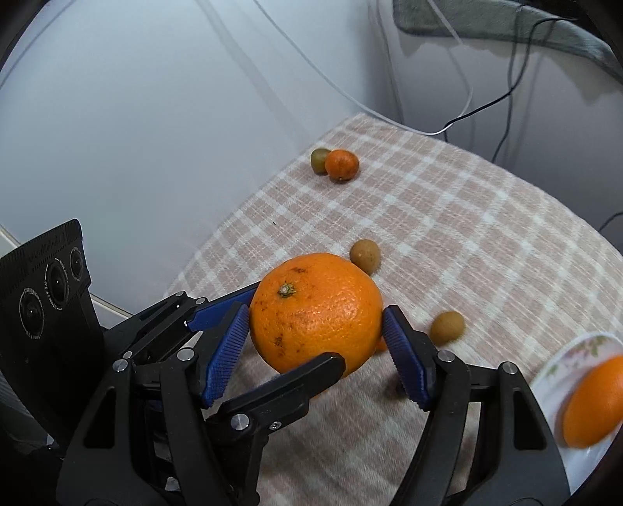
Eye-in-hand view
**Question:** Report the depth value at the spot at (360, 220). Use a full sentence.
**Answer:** In camera coordinates, the spot at (360, 220) has a depth of 23.7 centimetres.

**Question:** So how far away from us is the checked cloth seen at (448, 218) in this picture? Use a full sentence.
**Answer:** In camera coordinates, the checked cloth seen at (448, 218) has a depth of 20.0 centimetres.

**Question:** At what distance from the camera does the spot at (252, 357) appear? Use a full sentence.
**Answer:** In this image, the depth of the spot at (252, 357) is roughly 19.7 centimetres.

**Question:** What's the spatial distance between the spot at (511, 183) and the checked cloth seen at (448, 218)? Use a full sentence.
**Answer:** The checked cloth seen at (448, 218) lies at a distance from the spot at (511, 183) of about 9.7 centimetres.

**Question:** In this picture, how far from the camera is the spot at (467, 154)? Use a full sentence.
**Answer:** The range from the camera to the spot at (467, 154) is 22.8 centimetres.

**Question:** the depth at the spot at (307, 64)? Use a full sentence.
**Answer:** The z-distance from the camera to the spot at (307, 64) is 26.3 centimetres.

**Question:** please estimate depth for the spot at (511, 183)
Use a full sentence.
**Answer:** From the lens, the spot at (511, 183) is about 18.7 centimetres away.

